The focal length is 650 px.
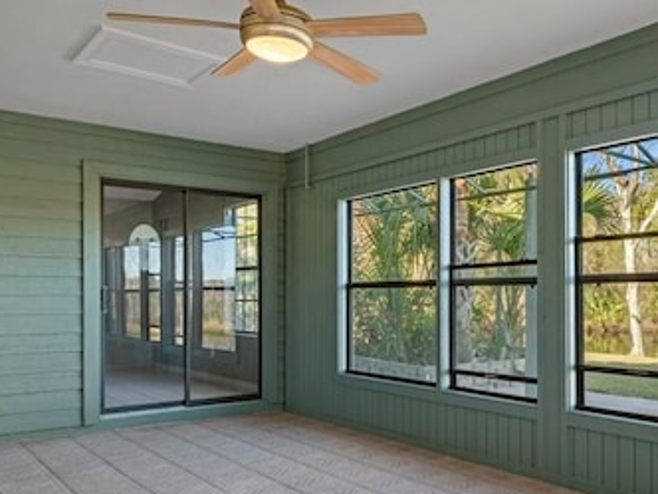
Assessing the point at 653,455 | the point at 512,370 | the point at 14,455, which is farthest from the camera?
the point at 14,455

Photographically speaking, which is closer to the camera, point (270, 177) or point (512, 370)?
point (512, 370)

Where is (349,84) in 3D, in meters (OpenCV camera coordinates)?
(0.17, -1.18, 4.88)

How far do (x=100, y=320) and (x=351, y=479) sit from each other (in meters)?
3.03

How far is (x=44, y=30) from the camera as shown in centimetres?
416

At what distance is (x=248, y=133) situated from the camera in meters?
6.50

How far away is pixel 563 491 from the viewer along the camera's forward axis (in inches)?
152

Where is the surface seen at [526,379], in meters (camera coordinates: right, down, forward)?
(1.38, 0.93, 4.38)

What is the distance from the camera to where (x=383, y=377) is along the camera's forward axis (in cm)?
574

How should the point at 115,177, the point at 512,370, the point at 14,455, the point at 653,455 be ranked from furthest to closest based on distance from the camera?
the point at 115,177 > the point at 14,455 > the point at 512,370 > the point at 653,455

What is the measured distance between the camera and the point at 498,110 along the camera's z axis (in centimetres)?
462

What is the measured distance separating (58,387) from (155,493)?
87.7 inches

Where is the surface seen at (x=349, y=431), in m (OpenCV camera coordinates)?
(0.20, 1.67, 5.89)

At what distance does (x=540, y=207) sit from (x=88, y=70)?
10.5 ft

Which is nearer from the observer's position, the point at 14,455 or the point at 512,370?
the point at 512,370

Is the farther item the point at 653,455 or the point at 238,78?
the point at 238,78

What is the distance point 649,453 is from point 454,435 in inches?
65.4

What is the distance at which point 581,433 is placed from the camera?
3.83 m

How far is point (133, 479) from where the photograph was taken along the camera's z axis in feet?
15.0

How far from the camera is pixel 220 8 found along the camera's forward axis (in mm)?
3683

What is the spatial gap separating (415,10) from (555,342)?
2.16m

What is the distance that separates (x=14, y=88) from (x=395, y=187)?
2.95 m

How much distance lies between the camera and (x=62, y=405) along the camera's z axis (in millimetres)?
6039
